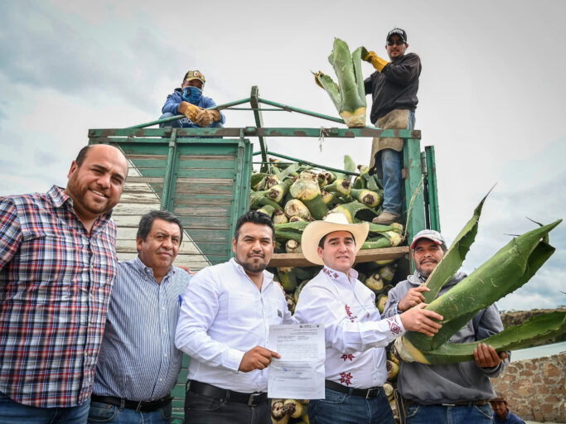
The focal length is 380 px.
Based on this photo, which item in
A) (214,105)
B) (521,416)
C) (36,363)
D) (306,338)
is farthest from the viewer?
(521,416)

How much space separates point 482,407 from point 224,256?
3022 mm

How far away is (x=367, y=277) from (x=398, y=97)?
8.09 ft

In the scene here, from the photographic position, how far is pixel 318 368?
2.06 metres

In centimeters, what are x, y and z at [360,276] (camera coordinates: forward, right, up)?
(499, 102, -84)

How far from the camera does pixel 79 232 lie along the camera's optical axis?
6.70 feet

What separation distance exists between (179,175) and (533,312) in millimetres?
14250

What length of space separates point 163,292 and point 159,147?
10.4ft

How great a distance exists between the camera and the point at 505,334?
2.06 metres

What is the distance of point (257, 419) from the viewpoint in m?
2.23

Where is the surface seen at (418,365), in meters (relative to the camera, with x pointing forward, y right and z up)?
(2.46, 0.87, -0.99)

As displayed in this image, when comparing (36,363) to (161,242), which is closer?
(36,363)

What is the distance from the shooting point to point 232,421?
217 centimetres

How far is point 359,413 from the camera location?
238 cm

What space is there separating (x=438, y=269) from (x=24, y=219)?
219cm

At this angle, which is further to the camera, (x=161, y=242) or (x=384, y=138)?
(x=384, y=138)

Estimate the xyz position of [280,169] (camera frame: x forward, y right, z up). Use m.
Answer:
(7.20, -0.05, 0.81)

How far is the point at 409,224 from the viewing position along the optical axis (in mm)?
4613

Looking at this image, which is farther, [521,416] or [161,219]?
[521,416]

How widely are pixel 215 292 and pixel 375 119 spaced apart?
4038mm

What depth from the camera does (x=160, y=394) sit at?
7.29 ft

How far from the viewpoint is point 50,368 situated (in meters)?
1.77

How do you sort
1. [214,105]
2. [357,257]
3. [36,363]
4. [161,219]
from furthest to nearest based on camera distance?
[214,105]
[357,257]
[161,219]
[36,363]
